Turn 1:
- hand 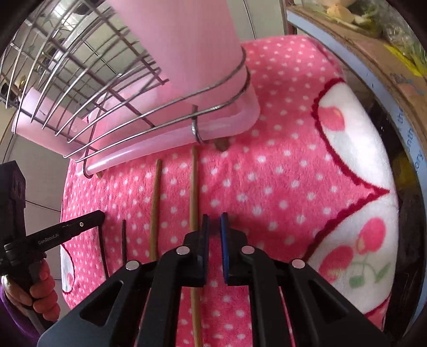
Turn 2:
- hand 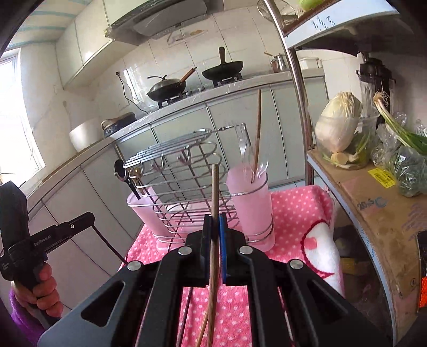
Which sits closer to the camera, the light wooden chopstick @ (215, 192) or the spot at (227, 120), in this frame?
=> the light wooden chopstick @ (215, 192)
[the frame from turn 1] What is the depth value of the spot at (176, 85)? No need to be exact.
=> 10 centimeters
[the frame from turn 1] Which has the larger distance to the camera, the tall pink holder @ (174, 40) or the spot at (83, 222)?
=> the spot at (83, 222)
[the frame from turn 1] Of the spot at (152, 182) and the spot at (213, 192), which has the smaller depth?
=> the spot at (213, 192)
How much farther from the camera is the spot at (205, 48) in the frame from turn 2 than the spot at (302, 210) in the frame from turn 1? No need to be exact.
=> 103 centimeters
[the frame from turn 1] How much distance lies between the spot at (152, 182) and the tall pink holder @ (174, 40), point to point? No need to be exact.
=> 14 centimeters
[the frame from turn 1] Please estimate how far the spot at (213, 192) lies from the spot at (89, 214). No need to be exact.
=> 16 centimeters
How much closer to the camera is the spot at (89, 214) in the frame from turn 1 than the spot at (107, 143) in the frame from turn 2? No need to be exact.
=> 85 centimeters
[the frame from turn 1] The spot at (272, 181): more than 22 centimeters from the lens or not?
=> no
